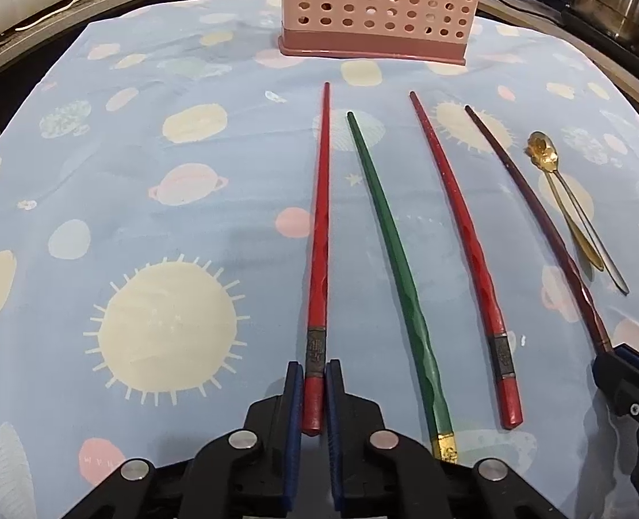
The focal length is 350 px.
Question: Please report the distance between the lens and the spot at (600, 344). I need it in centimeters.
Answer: 13.2 centimeters

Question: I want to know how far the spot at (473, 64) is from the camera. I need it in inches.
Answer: 11.9 inches

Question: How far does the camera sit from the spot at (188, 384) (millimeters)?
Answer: 122 millimeters

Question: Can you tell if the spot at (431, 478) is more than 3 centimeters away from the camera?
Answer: yes

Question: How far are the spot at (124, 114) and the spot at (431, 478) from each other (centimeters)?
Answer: 28.4 centimeters

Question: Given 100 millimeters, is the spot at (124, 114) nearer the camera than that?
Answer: no

